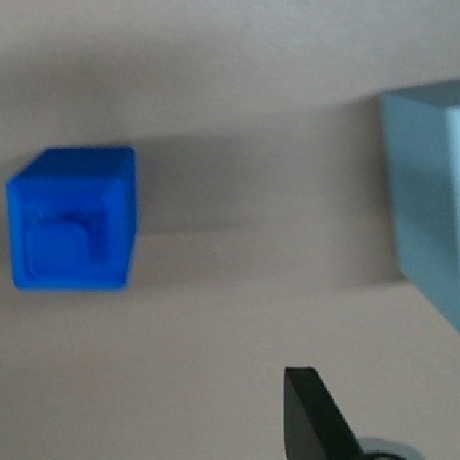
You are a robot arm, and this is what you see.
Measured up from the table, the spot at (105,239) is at 0.069 m.
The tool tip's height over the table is 0.156 m.
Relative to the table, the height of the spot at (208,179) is 0.000 m.
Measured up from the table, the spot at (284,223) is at 0.000 m.
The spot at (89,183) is 0.065 m above the table.
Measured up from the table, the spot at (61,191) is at 0.067 m.
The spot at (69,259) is 0.074 m above the table.
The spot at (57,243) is 0.074 m above the table.
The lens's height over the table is 0.299 m.
